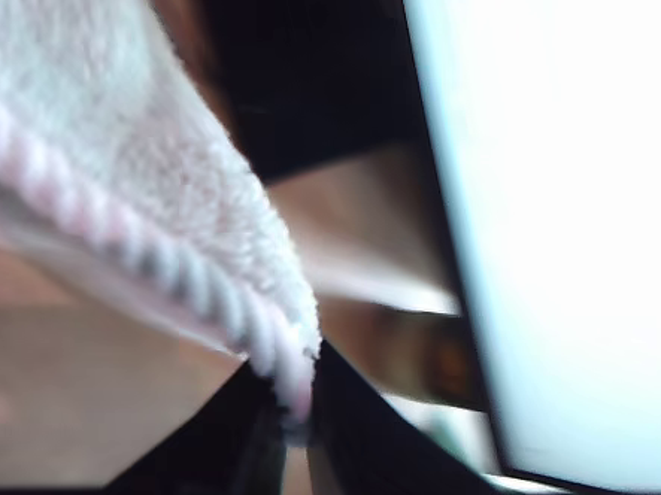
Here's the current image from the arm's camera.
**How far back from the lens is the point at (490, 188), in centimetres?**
33.6 centimetres

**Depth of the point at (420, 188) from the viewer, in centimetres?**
52.7 centimetres

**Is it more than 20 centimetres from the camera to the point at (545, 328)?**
yes

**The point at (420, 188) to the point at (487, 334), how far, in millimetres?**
184 millimetres

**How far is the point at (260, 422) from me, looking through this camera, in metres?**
0.096 metres

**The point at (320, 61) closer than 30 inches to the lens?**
yes

